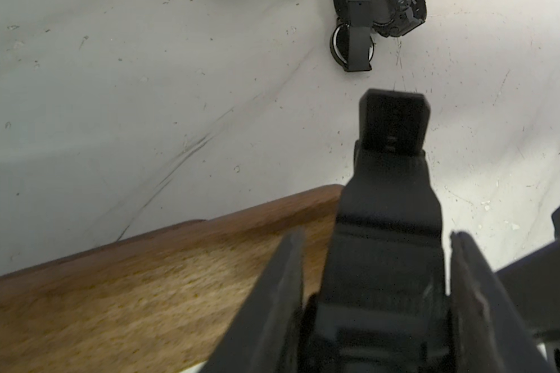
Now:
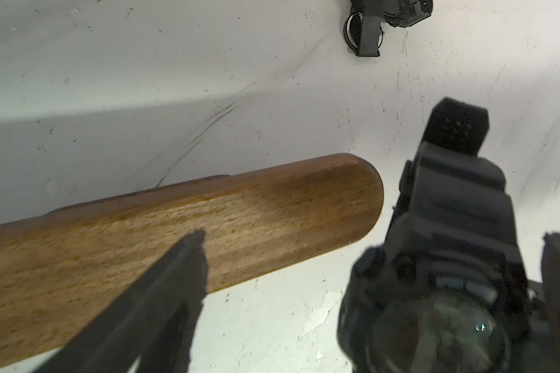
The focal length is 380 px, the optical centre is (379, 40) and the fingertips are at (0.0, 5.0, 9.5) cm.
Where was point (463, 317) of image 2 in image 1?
out of view
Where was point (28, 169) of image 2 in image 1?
out of view
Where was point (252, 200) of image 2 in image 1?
[218, 253]
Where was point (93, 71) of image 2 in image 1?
[40, 111]
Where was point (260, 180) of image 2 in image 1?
[228, 227]
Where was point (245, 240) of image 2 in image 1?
[213, 304]
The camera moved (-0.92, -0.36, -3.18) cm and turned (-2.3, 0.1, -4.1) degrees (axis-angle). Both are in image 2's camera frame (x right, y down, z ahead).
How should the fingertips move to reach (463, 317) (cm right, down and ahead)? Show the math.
In image 1: out of view, so can't triangulate
Estimated depth ≈ 9.6 cm
Right of the camera ≈ 2.1 cm
Down from the camera ≈ 6.5 cm
From the fingertips = (right, down, depth) - fingertips = (2.1, 6.5, 9.6) - (0.0, 5.0, 9.5) = (2.1, 1.5, 0.1) cm
Would closing now pinch that exact spot? maybe
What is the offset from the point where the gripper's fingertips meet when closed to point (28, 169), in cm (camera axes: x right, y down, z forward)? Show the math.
In image 1: out of view, so can't triangulate
Estimated depth ≈ 22.5 cm
Right of the camera ≈ -20.8 cm
Down from the camera ≈ 7.2 cm
From the fingertips = (right, down, depth) - fingertips = (-20.8, 7.2, 22.5) - (0.0, 5.0, 9.5) = (-20.8, 2.2, 13.0) cm
Would closing now pinch that exact spot? no
